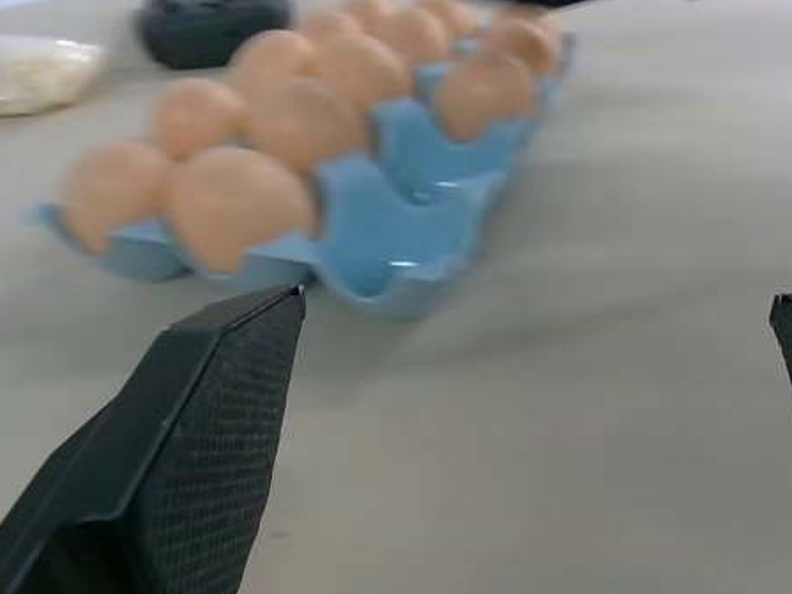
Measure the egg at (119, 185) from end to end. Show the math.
Actual size ≈ 3.8 cm
Opposite edges: (65, 224), (165, 154)
Size in pixels = √((165 - 65)² + (224 - 154)²) = 122 px
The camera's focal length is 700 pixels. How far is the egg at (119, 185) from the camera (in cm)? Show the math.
Depth = focal length · actual size / size in pixels = 700 · 3.8 / 122 = 21.8 cm
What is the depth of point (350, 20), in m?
0.330
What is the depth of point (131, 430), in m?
0.063
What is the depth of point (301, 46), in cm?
29.1
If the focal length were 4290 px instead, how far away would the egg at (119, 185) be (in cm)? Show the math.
Depth = focal length · actual size / size in pixels = 4290 · 3.8 / 122 = 133.6 cm
